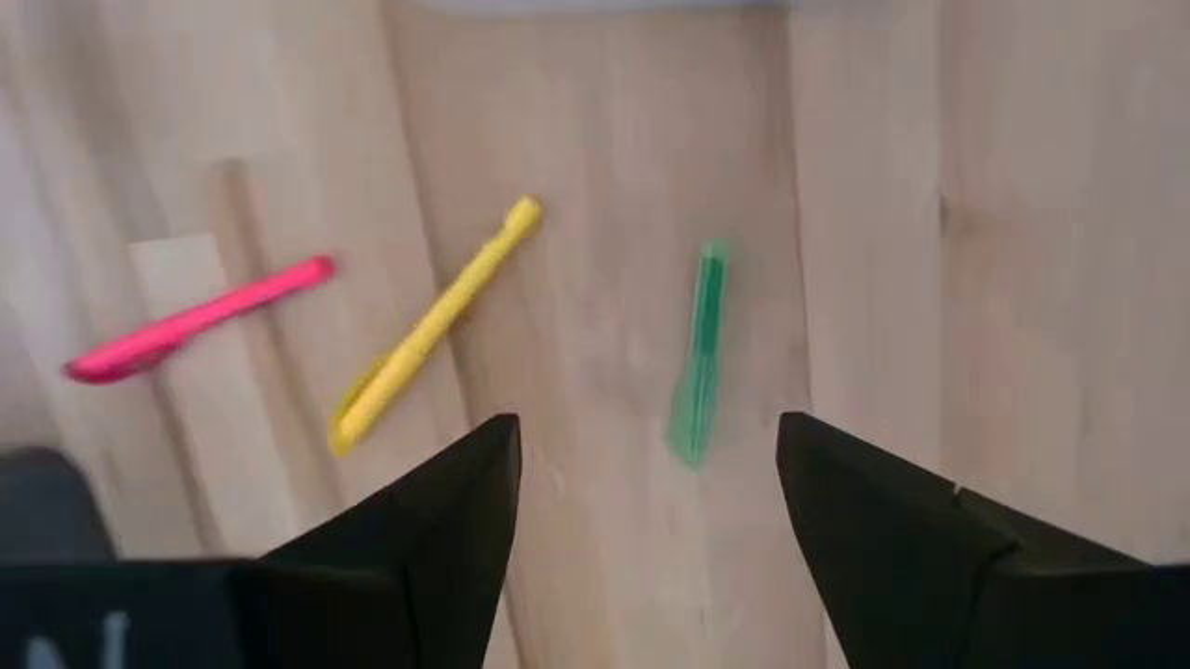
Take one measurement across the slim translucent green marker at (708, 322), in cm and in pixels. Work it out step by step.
True size ≈ 8.7 cm
Opposite edges: (684, 461), (723, 244)
Apparent size = √((723 − 684)² + (461 − 244)²) = 220 px
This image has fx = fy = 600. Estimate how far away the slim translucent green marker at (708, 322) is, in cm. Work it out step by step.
Depth = focal length × true size / apparent size = 600 × 8.7 / 220 = 23.7 cm
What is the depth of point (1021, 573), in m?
0.055
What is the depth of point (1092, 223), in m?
0.200
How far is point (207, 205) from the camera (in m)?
0.243
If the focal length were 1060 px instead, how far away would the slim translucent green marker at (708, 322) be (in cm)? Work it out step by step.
Depth = focal length × true size / apparent size = 1060 × 8.7 / 220 = 41.9 cm
